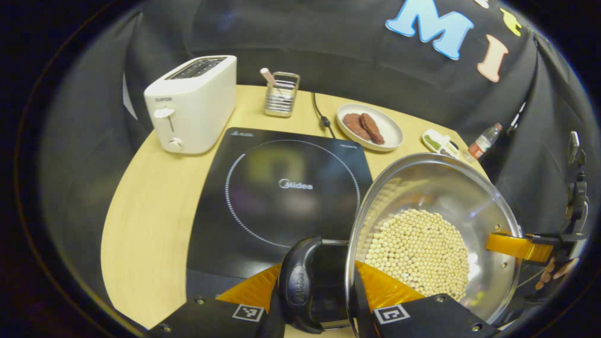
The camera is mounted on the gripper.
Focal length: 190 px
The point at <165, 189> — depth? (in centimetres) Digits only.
29.4
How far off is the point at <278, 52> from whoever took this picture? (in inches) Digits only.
20.7
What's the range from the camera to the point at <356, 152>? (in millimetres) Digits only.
372
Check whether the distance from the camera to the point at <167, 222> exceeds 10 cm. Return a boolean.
True
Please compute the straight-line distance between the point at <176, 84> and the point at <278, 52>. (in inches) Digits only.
16.9
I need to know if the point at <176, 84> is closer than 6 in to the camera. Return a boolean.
False
